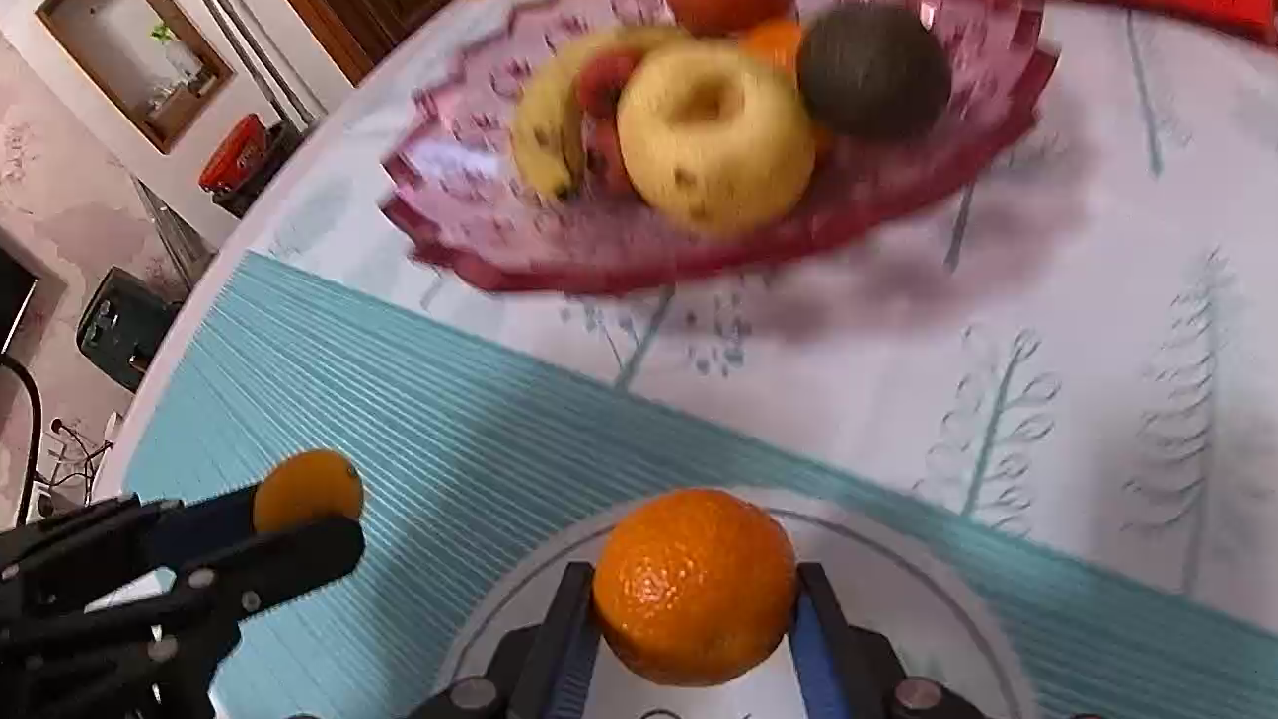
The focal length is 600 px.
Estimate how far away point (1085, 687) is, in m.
0.14
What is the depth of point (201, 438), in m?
0.30
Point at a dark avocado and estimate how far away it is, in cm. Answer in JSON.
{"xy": [874, 77], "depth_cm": 16.8}
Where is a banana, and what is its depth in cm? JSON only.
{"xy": [545, 130], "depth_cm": 22.9}
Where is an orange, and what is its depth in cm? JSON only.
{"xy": [693, 581], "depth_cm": 10.5}
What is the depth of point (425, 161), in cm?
22.5
